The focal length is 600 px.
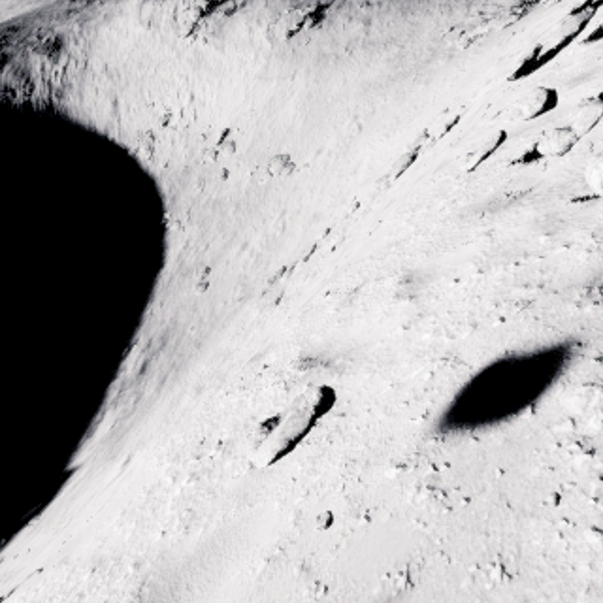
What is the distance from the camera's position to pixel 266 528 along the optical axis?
3530 mm

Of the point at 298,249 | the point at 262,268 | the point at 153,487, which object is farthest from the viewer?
the point at 262,268

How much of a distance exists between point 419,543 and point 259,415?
2.61 metres

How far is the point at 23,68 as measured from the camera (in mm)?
65854

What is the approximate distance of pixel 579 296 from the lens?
3.30 meters

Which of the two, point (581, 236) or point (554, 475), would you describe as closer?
point (554, 475)

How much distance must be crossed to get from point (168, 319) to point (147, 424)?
1213 cm

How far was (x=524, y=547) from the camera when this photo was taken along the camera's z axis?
88.5 inches

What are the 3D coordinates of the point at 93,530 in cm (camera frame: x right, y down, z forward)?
(-179, 188, 548)

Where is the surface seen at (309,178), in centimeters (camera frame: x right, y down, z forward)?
(47, -808, 3789)

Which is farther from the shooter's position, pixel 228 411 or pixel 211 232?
pixel 211 232

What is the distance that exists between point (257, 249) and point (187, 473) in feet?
104

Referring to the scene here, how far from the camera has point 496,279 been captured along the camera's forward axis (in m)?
4.18

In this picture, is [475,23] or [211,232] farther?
[211,232]

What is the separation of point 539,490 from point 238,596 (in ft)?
5.20

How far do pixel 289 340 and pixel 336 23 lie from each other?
50.5 metres

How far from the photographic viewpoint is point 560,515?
225cm

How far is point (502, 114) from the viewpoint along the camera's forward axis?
28.5 ft

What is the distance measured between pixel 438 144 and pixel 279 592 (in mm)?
16847

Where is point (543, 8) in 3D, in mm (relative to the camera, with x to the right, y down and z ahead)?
(11373, -13839, 26794)

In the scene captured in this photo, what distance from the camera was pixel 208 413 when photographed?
20.0 ft

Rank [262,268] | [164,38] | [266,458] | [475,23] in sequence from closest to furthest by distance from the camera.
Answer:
[266,458]
[262,268]
[475,23]
[164,38]

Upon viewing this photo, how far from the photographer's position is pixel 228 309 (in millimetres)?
31659
